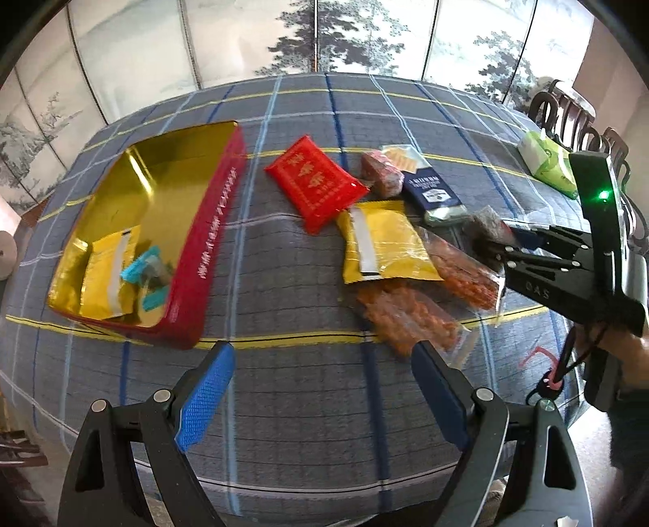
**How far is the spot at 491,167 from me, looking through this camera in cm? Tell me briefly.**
Around 28.2cm.

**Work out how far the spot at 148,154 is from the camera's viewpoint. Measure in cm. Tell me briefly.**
About 24.8cm.

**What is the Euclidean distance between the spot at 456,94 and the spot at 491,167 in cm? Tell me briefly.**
Just about 33.5cm.

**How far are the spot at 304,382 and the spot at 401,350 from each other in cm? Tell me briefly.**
That's roughly 6.9cm.

